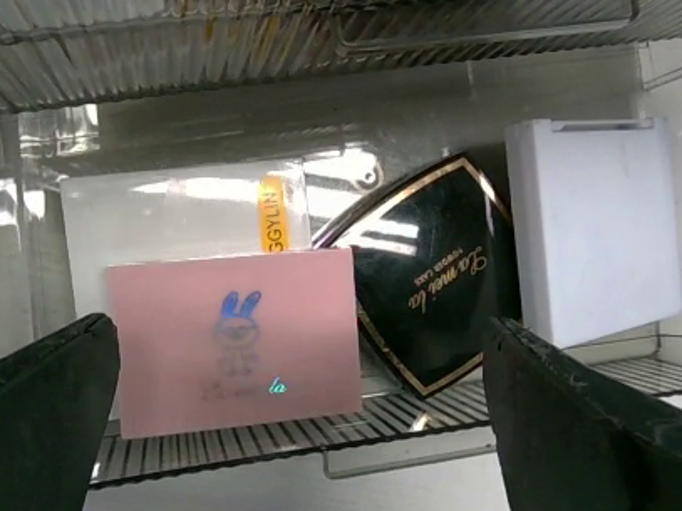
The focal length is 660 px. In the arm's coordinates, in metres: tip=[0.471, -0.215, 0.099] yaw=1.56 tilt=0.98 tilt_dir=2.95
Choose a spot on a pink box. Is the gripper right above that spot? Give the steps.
Pink box: pixel (235, 342)
Spot straight below the gripper: (262, 324)
Gap right in the picture: about -0.008 m
Gap up in the picture: about -0.005 m
Picture right, in the arm's axes = (cos(yaw), sin(yaw)) = (cos(1.56), sin(1.56)) = (0.011, 1.000)
Picture up, in the arm's axes = (-sin(yaw), cos(yaw)) = (-1.000, 0.011)
Move = gap right * picture right + gap up * picture up = -0.008 * (0.011, 1.000) + (-0.005) * (-1.000, 0.011) = (0.005, -0.008) m
Goal = tip + move = (0.471, -0.215) + (0.005, -0.008) = (0.476, -0.223) m
Length of the move = sqrt(0.005^2 + (-0.008)^2) = 0.009 m
Lined up (within 0.02 m)? 0.009 < 0.02, so yes
